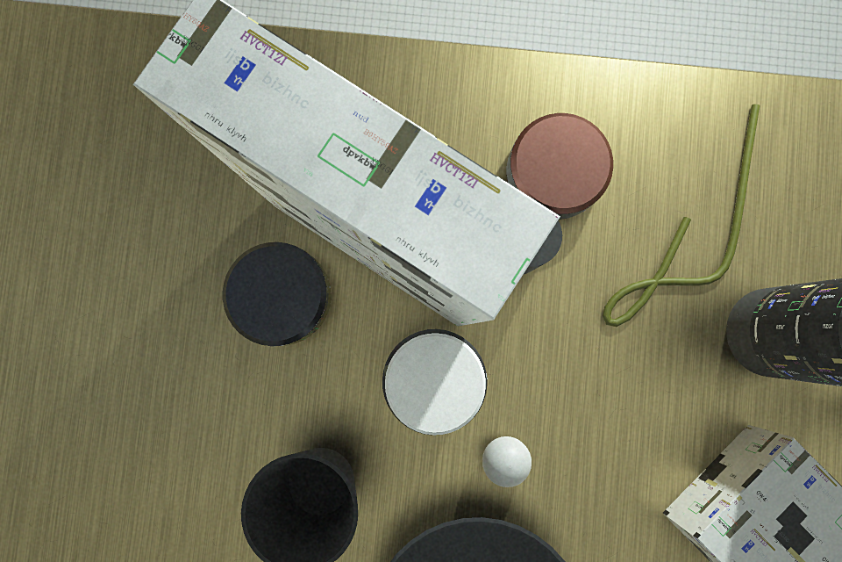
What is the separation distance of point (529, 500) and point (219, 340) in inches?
11.65

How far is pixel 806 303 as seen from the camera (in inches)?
17.72

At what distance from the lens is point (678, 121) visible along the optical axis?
57.1 cm

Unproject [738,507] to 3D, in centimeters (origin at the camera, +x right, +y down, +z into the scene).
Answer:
(23.4, 16.6, 47.8)

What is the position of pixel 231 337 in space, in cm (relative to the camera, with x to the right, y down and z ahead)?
(-16.3, 4.9, 55.6)

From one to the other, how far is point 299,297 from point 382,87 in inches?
7.92

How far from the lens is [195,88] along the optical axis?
286 mm

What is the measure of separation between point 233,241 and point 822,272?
51.0 cm

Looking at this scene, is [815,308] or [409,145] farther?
[815,308]

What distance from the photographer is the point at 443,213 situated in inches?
11.09

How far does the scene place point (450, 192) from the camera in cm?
28.3

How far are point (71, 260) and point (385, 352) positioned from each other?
28.3cm

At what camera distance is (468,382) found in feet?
1.402

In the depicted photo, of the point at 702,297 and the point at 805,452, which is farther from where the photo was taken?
the point at 702,297

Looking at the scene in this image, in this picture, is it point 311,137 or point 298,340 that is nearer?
point 311,137

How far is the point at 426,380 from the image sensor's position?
0.427m

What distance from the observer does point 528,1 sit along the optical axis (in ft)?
4.308
